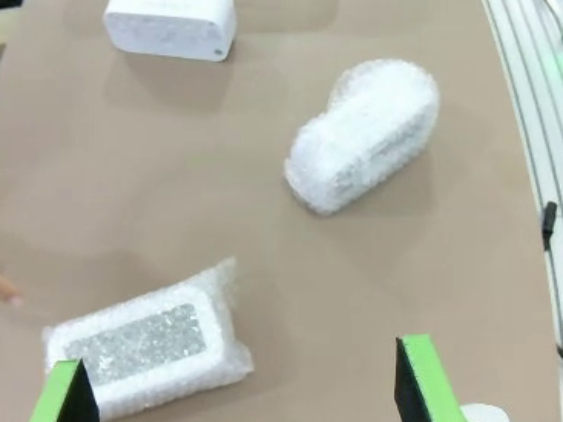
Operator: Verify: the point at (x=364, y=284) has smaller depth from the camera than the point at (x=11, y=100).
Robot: Yes.
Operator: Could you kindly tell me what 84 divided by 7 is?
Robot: 12
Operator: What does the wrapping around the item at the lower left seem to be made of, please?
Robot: Clear plastic bubble wrap
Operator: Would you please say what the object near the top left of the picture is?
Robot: A white, rounded rectangular device
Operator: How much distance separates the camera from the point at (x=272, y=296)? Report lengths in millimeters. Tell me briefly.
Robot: Close to 484mm.
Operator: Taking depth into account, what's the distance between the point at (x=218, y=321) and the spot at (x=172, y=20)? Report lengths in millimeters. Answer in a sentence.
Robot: The distance is about 313mm.
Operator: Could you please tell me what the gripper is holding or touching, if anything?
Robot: The gripper doesn't appear to be holding anything; its green-tipped fingers are apart with nothing between them.
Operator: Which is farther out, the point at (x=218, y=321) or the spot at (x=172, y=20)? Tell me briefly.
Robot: Probably the spot at (x=172, y=20).
